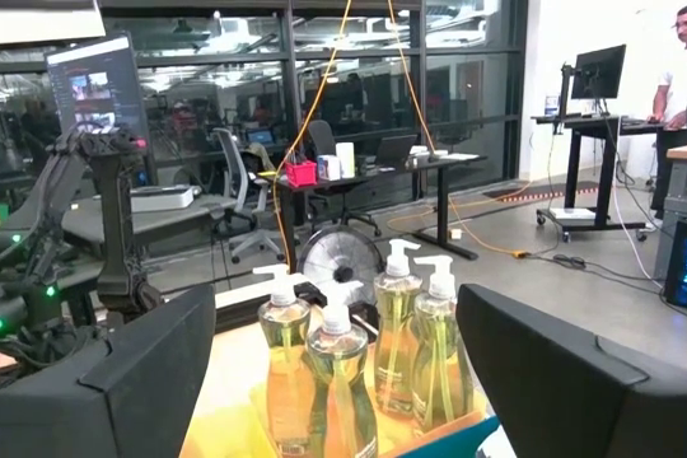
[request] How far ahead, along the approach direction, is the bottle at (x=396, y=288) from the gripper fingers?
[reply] 37.5 cm.
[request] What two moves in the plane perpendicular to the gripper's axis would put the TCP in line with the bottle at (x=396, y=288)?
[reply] Right: 11.0 cm, then down: 20.1 cm.
